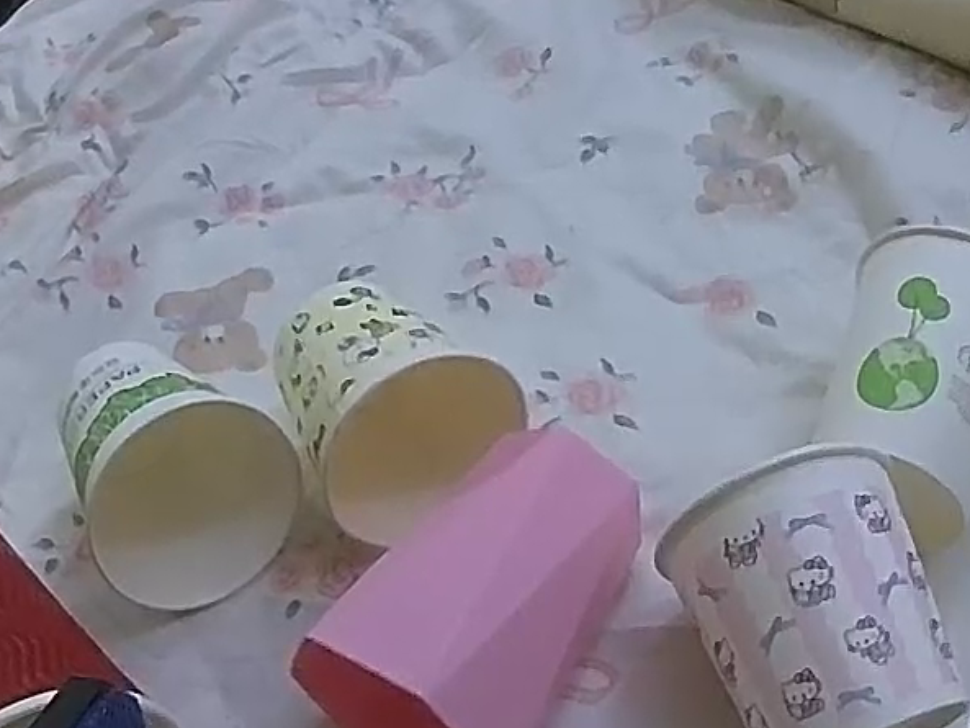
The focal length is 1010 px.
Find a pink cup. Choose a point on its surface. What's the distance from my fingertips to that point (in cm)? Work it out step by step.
Where the fingertips would meet: at (564, 676), depth ~ 12.9 cm
Pink cup: at (447, 650), depth ~ 23.2 cm
Ahead = object depth - fingertip depth = 23.2 - 12.9 = 10.3 cm
Right of the fingertips ~ -2.7 cm
Down from the fingertips ~ 2.3 cm
Distance = sqrt(ahead**2 + right**2 + down**2) = sqrt(10.3**2 + (-2.7)**2 + 2.3**2) = 10.9 cm
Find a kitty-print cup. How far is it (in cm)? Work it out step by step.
Pixel: (802, 583)
Edges: (711, 663), (923, 567)
Apparent span = sqrt((923 - 711)**2 + (663 - 567)**2) = 233 px
Physical span ~ 5.8 cm
Distance from the camera = focal length * physical span / apparent span = 1010 * 5.8 / 233 = 25.1 cm
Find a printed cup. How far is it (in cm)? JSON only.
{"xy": [956, 324], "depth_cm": 27.8}
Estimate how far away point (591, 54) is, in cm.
51.3
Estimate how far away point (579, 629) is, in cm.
26.3
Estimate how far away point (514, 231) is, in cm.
42.5
